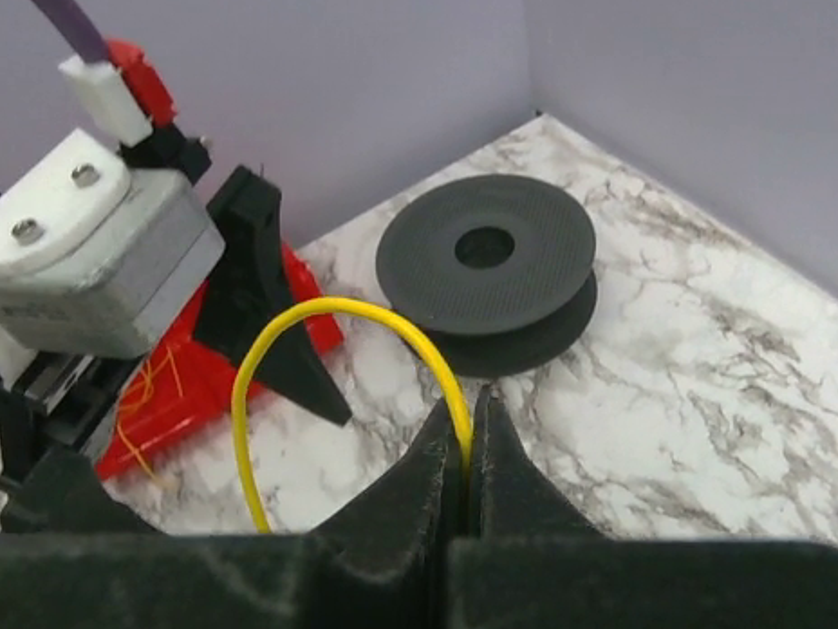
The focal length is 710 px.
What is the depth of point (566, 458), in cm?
57.2
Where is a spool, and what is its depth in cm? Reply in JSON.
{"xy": [484, 261], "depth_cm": 65.2}
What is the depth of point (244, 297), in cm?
27.8
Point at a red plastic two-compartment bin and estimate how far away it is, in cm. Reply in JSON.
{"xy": [179, 389], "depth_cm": 64.9}
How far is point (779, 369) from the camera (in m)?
0.602
